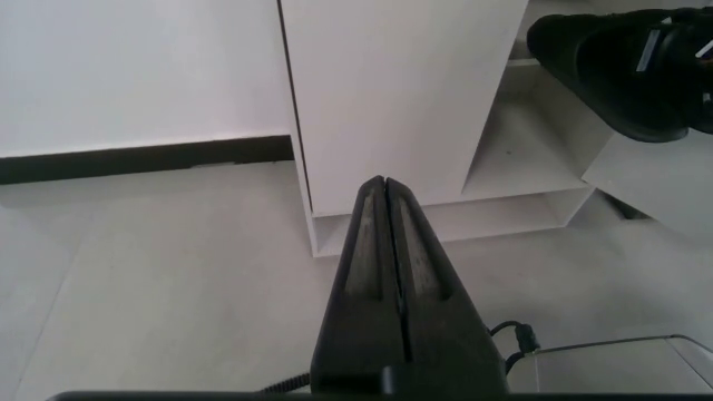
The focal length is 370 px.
the floor seen at (146, 277) distance from viewpoint ... 49cm
the point at (690, 163) distance to camera ... 38cm
the point at (498, 328) camera range ... 45cm
depth of the point at (324, 136) ... 35cm
more distant of the point at (334, 106) / the point at (152, 170) ... The point at (152, 170)
the point at (108, 232) depth value ... 54cm
